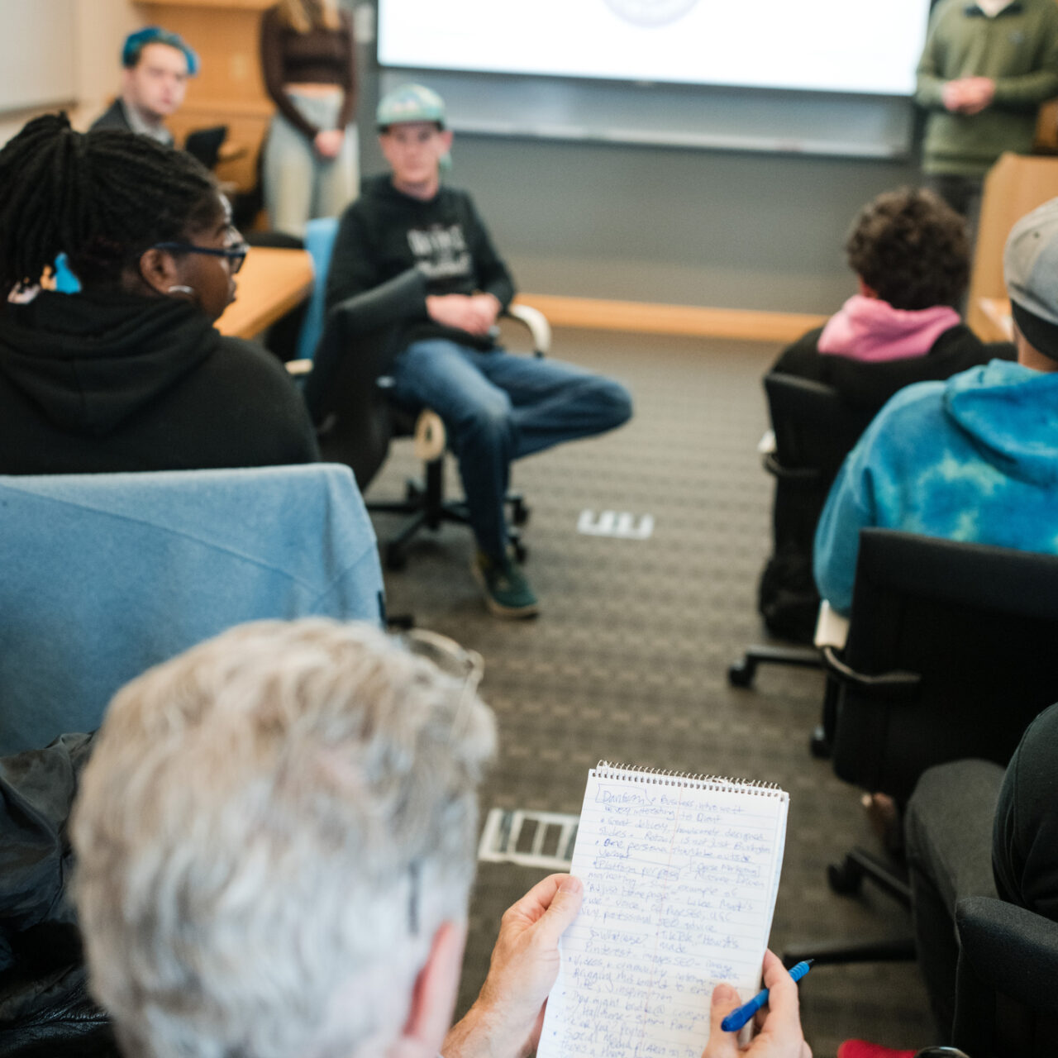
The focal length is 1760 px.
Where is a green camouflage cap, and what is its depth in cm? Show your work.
Location: (411, 106)
Endpoints: (378, 109), (443, 102)
Span in pixels = √((443 − 378)² + (109 − 102)²) = 65 px
Real span ≈ 17.0 cm
Distance from the camera = focal length × real span ÷ span in pixels = 1760 × 17.0 ÷ 65 = 460.3 cm
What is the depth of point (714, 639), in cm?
428.4
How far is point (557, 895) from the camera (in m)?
2.39
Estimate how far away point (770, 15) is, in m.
6.54
